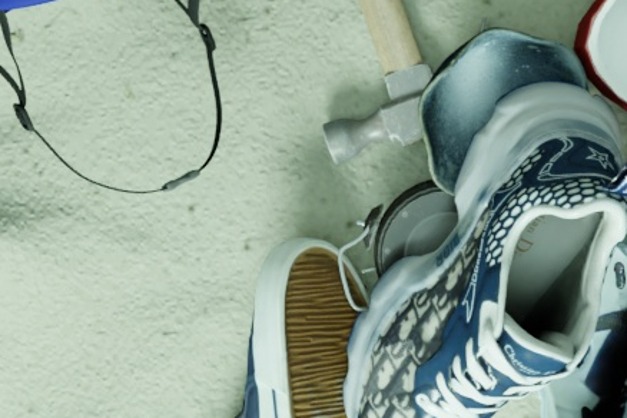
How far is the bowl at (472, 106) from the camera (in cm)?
78.8
